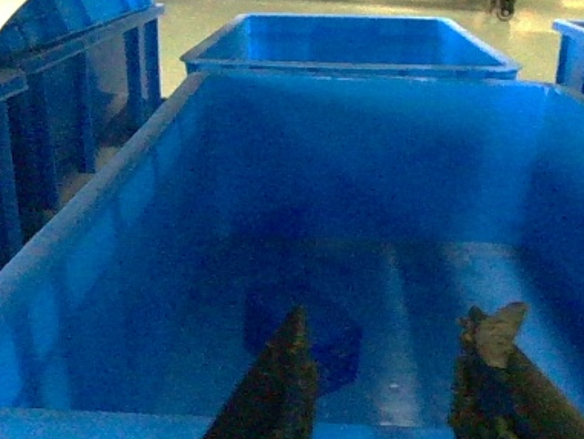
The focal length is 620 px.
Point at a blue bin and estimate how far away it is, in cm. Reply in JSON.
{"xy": [293, 43], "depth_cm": 96.3}
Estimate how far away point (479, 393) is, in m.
0.083
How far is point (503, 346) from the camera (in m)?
0.087
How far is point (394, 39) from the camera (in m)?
0.948
